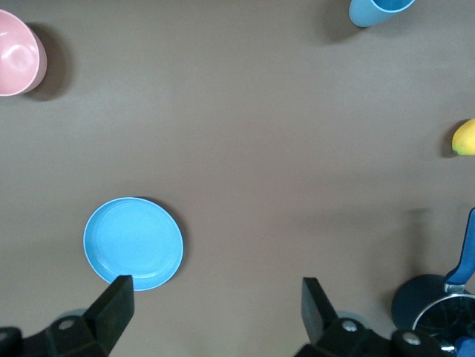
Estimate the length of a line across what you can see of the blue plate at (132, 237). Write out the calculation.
Real size ≈ 20.1 cm
Edges: (84, 229), (182, 256)
Size in pixels = √((182 - 84)² + (256 - 229)²) = 102 px
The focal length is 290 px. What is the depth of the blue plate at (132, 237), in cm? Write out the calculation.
Depth = focal length × real size / size in pixels = 290 × 20.1 / 102 = 57.1 cm
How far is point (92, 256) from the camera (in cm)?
58.3
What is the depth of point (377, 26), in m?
0.511
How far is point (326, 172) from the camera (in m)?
0.563
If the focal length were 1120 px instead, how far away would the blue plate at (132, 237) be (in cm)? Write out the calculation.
Depth = focal length × real size / size in pixels = 1120 × 20.1 / 102 = 220.7 cm
